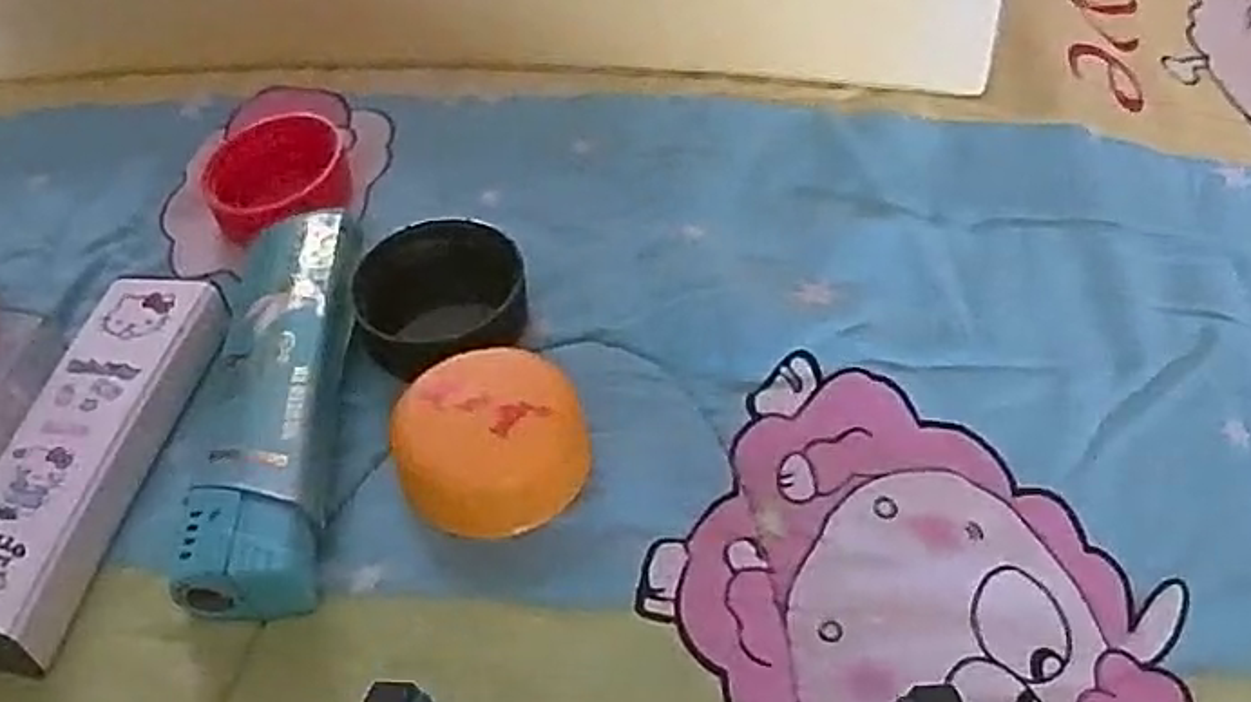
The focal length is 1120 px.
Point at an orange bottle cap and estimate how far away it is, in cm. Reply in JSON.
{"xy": [487, 435], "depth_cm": 16.2}
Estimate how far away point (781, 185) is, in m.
0.22
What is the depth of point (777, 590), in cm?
15.7
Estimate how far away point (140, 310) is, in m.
0.18
